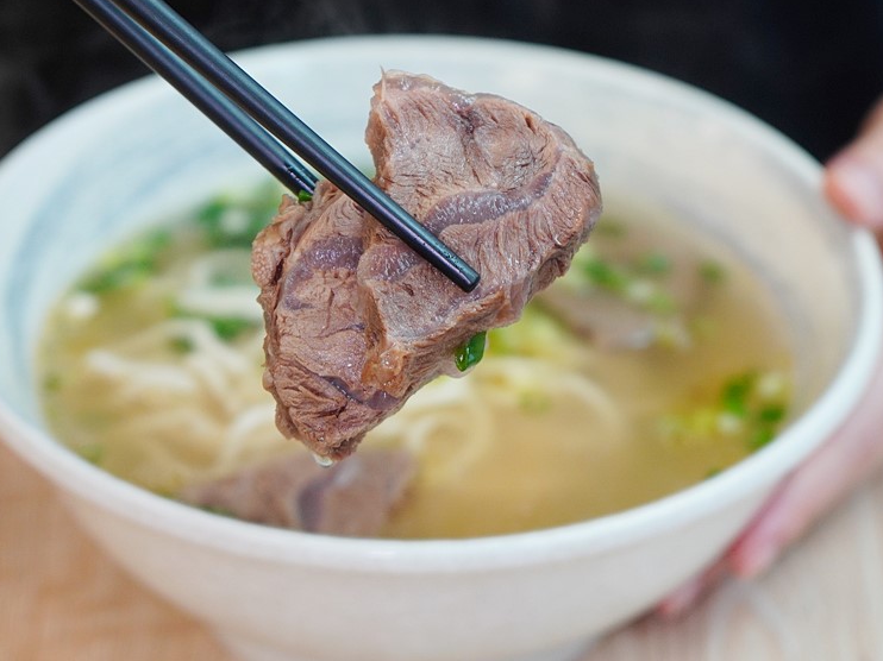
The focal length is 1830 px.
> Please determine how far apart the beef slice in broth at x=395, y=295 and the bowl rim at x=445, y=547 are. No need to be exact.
63 mm.
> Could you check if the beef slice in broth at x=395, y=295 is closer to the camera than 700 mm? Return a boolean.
True
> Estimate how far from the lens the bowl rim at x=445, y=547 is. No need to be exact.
391 mm.
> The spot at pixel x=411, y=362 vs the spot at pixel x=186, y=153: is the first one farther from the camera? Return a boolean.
False
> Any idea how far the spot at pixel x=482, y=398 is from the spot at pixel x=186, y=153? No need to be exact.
118 mm.
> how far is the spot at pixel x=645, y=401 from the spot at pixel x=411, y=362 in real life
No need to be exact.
164 mm.
